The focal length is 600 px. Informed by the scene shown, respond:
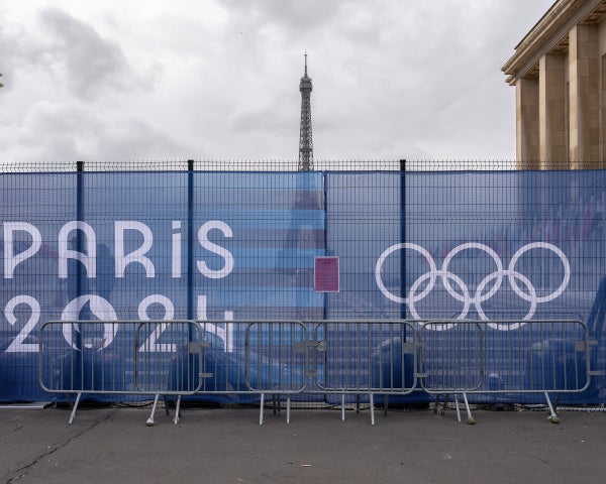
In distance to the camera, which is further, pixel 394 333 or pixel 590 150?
pixel 590 150

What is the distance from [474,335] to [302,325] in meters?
2.13

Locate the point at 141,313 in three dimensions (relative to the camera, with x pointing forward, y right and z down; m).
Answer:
(7.50, -2.00, 0.88)

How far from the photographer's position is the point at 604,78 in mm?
30312

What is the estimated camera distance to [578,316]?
7457 millimetres

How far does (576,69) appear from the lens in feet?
102

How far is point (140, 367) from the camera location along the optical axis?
7.37 meters

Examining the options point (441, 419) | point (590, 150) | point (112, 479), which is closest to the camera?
point (112, 479)

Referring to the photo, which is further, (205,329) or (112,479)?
(205,329)

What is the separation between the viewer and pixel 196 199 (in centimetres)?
757

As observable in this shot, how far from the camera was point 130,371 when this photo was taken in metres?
7.40

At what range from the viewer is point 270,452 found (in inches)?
228

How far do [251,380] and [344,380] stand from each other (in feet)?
3.72

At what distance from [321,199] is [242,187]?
100 cm

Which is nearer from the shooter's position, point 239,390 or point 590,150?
point 239,390

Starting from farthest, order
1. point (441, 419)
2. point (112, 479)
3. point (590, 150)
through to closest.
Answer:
point (590, 150), point (441, 419), point (112, 479)

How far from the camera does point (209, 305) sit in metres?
7.48

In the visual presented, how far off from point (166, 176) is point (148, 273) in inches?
48.8

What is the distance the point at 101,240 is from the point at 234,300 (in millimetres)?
1844

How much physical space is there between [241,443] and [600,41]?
104 ft

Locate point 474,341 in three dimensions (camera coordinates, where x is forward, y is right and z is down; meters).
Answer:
(7.39, 2.10, 1.22)

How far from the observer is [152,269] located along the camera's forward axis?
24.7 feet

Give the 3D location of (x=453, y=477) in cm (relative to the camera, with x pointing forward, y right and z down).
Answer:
(508, 127, 198)
